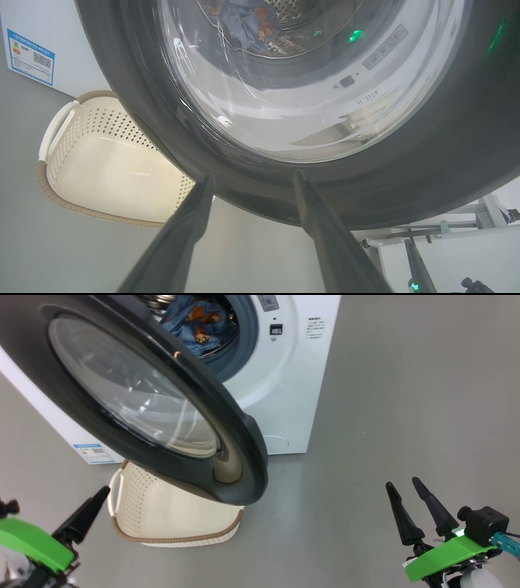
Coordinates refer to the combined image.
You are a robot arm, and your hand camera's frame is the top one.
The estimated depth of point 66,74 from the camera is 31.9 cm.
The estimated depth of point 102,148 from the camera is 38.9 cm.
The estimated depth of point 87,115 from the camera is 33.2 cm.
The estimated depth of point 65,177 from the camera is 33.9 cm.
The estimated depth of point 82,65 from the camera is 31.0 cm.
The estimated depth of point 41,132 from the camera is 34.5 cm.
